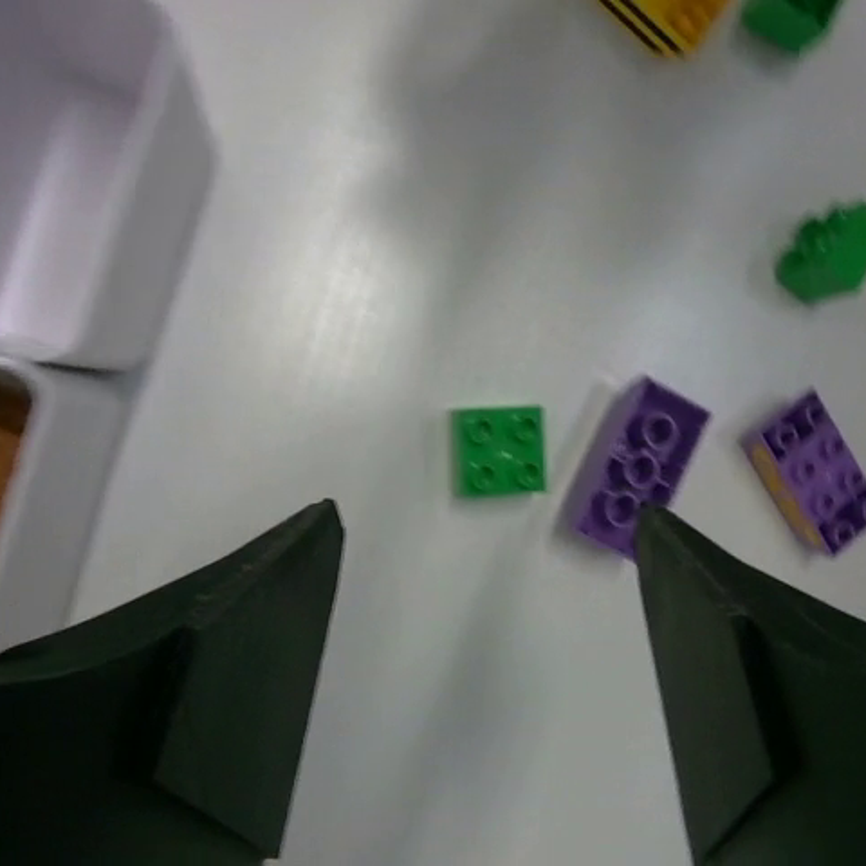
Prompt: Would pushing the green lego at (500, 446) toward the purple lego at (648, 437) send it rightward in this image?
Response: Yes

Prompt: Suppose the image is a map with north at the top. Is the purple lego at (648, 437) north of the orange lego at (673, 27)?
Response: No

Prompt: Would shifting the green lego at (500, 446) to the right, in the camera's view, reduce its clearance from the orange lego at (673, 27)?
Response: Yes

Prompt: Should someone behind the camera, looking the same way, grab the orange lego at (673, 27) with their right or left hand to avoid reaching across their body?
Response: Right

